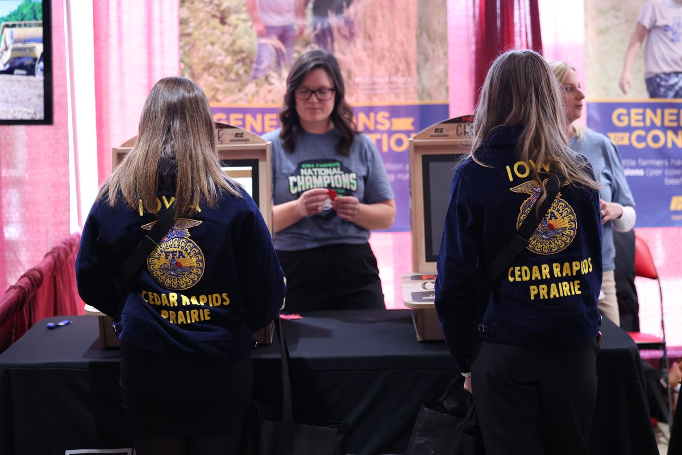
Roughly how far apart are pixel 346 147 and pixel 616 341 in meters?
1.30

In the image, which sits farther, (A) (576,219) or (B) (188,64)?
(B) (188,64)

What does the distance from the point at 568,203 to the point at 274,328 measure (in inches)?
41.6

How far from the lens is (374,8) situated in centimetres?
384

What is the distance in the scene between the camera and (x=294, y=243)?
2.72m

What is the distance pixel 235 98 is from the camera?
12.7ft

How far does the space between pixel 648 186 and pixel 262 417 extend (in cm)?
299

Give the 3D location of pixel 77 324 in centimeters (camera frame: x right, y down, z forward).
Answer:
(-94, 35, 236)

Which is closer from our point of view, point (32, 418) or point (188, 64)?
point (32, 418)

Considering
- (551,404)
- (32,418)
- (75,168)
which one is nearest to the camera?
(551,404)

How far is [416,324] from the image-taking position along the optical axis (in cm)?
216

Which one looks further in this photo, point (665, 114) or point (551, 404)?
point (665, 114)

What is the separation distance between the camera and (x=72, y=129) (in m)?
3.68

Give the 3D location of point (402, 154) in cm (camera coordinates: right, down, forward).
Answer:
(37, -44, 399)

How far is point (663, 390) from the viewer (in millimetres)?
3383

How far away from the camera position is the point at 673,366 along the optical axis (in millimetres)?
3594

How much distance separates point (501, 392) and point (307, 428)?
0.54 metres

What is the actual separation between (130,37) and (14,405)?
242cm

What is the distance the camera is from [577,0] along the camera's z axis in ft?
12.5

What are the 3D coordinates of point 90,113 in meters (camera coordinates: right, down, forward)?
(-1.43, -0.65, 3.77)

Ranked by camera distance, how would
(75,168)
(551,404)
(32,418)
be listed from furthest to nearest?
(75,168) → (32,418) → (551,404)

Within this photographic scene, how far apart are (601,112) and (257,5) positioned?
2.11 m

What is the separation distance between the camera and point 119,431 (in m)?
1.99
